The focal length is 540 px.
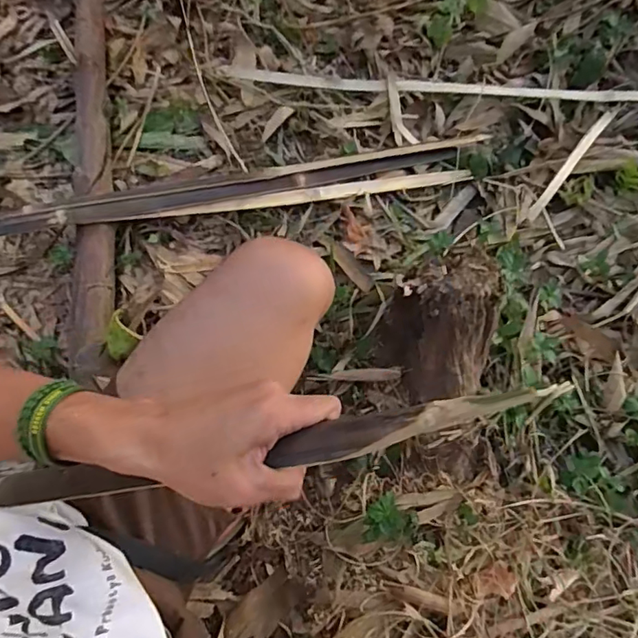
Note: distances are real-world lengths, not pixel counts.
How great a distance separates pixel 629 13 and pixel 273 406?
4.479 feet

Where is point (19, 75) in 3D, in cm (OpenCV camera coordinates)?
(-60.3, -49.0, 114.2)

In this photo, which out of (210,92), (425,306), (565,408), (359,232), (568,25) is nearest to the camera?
(425,306)

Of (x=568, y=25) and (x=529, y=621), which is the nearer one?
(x=529, y=621)

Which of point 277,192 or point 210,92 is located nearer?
point 277,192

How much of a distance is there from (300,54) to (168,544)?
1.050 m

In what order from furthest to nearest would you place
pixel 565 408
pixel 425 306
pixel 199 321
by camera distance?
pixel 565 408 → pixel 425 306 → pixel 199 321

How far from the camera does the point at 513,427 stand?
79.7cm

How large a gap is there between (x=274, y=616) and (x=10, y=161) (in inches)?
37.06

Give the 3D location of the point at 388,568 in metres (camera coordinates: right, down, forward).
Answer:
(0.096, 0.346, 0.718)

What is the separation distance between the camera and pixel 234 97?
3.630ft

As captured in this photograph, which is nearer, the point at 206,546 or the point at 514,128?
the point at 206,546

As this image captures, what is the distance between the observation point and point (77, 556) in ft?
1.230

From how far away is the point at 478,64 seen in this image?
3.924ft

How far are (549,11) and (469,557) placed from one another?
1233 millimetres

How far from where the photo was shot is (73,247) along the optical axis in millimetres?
943

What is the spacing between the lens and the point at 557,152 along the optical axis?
1.091m

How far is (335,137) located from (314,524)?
71.1cm

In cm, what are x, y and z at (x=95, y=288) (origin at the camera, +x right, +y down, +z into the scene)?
(-34.8, -4.6, 85.7)

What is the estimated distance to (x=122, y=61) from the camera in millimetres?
1161

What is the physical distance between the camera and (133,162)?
1024mm

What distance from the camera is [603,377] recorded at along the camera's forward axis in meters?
0.836

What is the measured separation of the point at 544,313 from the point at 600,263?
0.584ft
